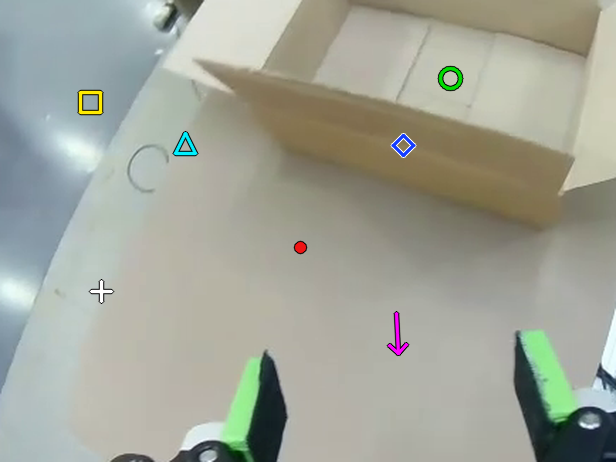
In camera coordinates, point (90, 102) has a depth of 2143 mm.
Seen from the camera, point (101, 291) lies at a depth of 1749 mm.
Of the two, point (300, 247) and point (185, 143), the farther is point (185, 143).
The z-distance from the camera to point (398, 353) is 536 mm.
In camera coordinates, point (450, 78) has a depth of 623 mm.
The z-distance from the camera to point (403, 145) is 467 mm.
